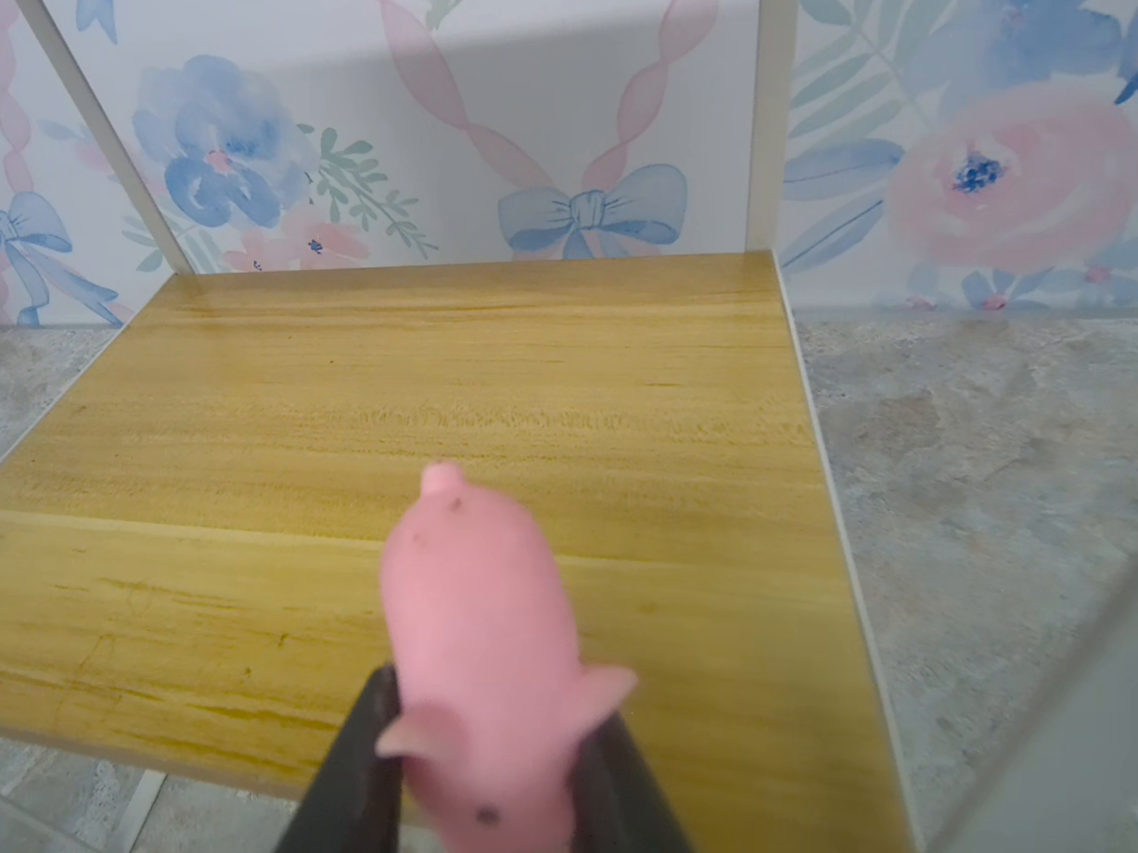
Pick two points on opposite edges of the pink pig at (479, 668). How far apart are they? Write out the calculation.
True span ≈ 2.9 cm
Opposite edges: (382, 733), (571, 609)
Apparent span = √((571 - 382)² + (733 - 609)²) = 226 px
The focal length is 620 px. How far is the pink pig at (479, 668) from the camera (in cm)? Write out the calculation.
Depth = focal length × true span / apparent span = 620 × 2.9 / 226 = 8.0 cm
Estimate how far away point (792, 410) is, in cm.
19.1
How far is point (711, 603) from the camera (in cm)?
15.2
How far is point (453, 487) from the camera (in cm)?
9.9
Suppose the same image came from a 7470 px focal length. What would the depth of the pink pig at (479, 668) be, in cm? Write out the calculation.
Depth = focal length × true span / apparent span = 7470 × 2.9 / 226 = 95.9 cm
